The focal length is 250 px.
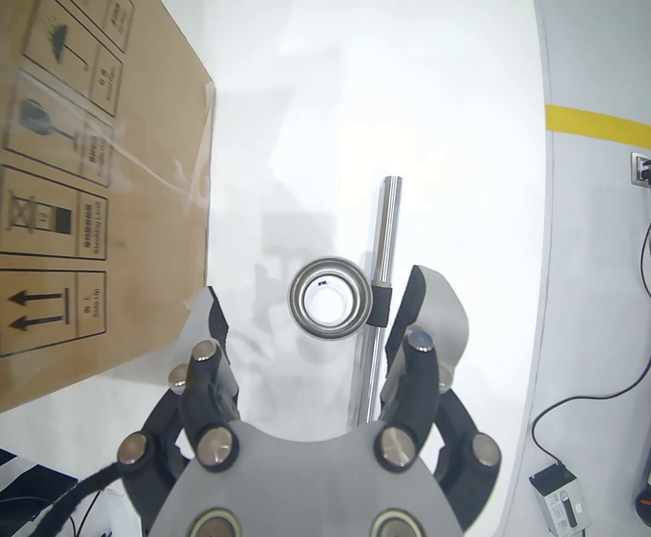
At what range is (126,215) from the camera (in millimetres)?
138

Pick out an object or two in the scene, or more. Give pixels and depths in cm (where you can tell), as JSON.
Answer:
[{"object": "black collar", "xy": [381, 305], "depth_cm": 19.6}, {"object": "steel rod", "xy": [387, 228], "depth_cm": 19.8}, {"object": "round metal cup", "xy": [327, 325]}]

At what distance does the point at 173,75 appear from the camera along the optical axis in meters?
0.163

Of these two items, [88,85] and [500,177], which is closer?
[88,85]

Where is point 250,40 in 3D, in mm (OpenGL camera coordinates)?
(-59, 229, -221)

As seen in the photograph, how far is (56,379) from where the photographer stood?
0.104 metres

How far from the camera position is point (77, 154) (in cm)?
10.6

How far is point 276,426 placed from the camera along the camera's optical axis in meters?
0.224

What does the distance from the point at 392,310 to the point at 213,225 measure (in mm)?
182

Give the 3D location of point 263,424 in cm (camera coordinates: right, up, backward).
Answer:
(-4.4, -13.8, -22.6)

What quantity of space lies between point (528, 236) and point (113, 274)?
303 millimetres

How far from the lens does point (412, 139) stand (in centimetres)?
20.7

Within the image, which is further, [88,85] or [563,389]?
[563,389]

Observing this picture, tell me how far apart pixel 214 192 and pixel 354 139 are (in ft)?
0.453

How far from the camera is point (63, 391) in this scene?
0.253 metres

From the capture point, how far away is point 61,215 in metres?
0.103

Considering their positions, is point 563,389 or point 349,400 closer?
point 349,400

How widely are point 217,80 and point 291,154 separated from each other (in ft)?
0.355
